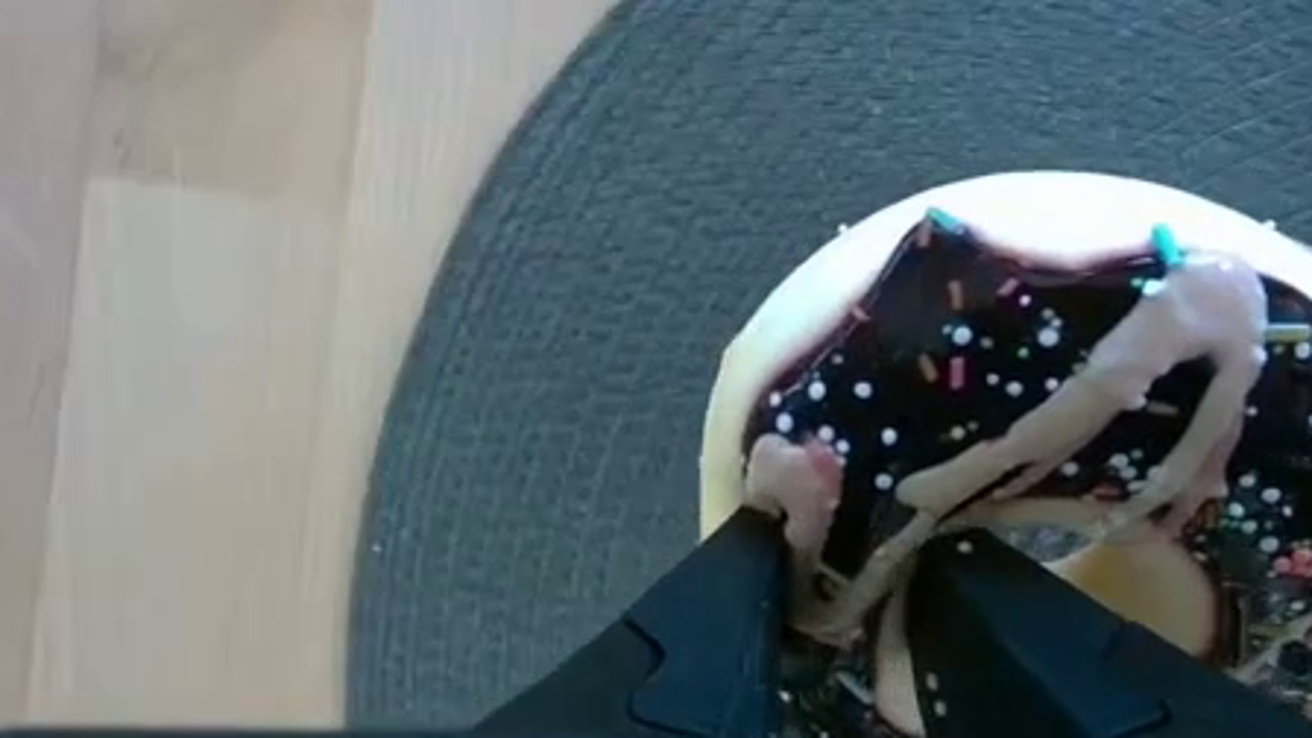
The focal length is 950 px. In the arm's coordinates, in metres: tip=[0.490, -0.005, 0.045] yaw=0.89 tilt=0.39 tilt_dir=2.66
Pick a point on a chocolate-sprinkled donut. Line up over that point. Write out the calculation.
Chocolate-sprinkled donut: at (1105, 508)
Where the gripper would land: (848, 549)
Error right in the image ≈ 0.024 m
Error up in the image ≈ 0.007 m
Image right, in the arm's axes = (cos(yaw), sin(yaw)) = (cos(0.89), sin(0.89)) = (0.629, 0.777)
Image up, in the arm's axes = (-sin(yaw), cos(yaw)) = (-0.777, 0.629)
Move = error right · image right + error up · image up = 0.024 · (0.629, 0.777) + 0.007 · (-0.777, 0.629) = (0.010, 0.023) m
Target = tip + move = (0.490, -0.005) + (0.010, 0.023) = (0.500, 0.018) m
Distance to move = √(0.010² + 0.023²) = 0.025 m
Lined up before moving (within 0.02 m)? 0.025 ≥ 0.02, so no
